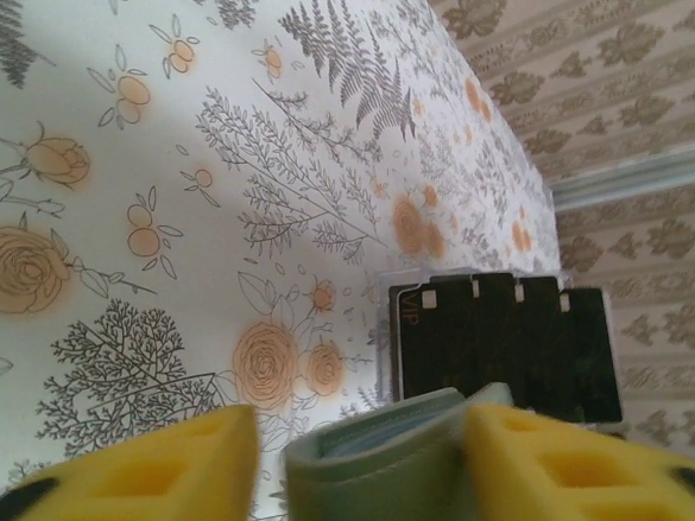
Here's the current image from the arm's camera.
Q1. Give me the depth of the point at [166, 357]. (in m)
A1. 0.175

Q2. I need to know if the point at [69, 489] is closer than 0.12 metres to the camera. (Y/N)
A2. Y.

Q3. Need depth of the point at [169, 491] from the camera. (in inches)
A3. 2.4

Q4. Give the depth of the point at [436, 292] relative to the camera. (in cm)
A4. 29.3

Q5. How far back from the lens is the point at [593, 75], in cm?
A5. 58.9

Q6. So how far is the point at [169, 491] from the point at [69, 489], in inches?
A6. 0.5

